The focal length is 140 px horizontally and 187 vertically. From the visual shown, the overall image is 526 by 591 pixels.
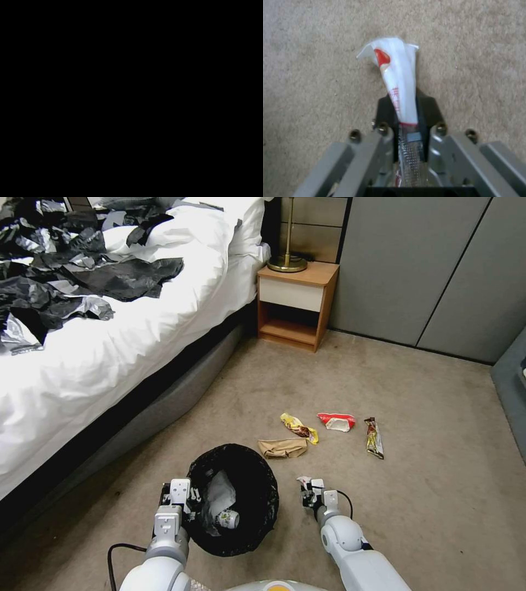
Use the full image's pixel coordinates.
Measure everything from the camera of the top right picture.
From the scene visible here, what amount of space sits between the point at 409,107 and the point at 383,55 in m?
0.04

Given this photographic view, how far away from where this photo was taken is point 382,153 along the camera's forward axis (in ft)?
0.25

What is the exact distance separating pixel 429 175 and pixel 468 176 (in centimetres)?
3.2

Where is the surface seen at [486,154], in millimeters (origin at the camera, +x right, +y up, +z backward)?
(48, -22, -71)

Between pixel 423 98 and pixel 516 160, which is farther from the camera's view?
pixel 423 98

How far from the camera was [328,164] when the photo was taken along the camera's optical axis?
0.208 ft

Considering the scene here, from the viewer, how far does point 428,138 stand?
91 mm

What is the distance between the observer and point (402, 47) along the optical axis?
0.401ft

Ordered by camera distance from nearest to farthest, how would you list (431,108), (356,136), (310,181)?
(310,181), (356,136), (431,108)

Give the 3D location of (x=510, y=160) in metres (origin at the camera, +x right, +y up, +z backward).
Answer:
(0.054, -0.021, -0.063)

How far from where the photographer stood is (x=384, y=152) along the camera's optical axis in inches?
3.13

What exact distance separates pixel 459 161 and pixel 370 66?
5.05 inches

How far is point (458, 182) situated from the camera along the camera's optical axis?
0.07 m

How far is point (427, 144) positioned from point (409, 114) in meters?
0.02

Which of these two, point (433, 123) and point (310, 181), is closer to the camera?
point (310, 181)

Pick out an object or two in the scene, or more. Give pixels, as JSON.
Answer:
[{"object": "wrapper", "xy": [396, 71]}]

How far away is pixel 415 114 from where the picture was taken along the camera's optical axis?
0.10 meters

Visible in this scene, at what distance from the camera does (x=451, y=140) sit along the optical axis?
0.07 meters
